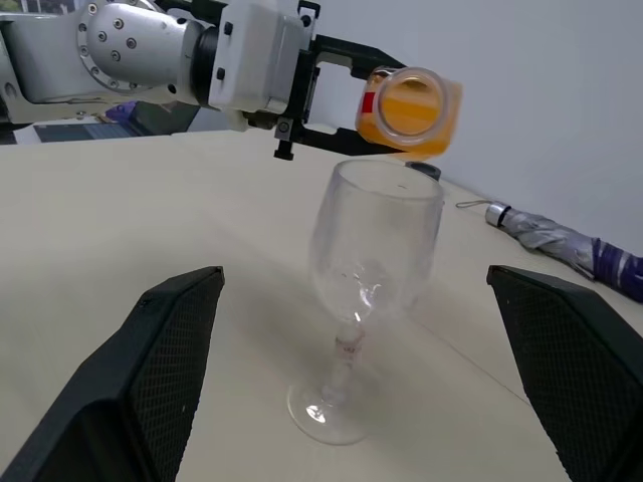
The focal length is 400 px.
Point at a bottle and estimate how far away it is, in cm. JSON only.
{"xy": [407, 114], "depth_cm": 21.2}
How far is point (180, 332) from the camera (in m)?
0.074
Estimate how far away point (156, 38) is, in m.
0.224
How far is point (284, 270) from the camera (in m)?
0.420
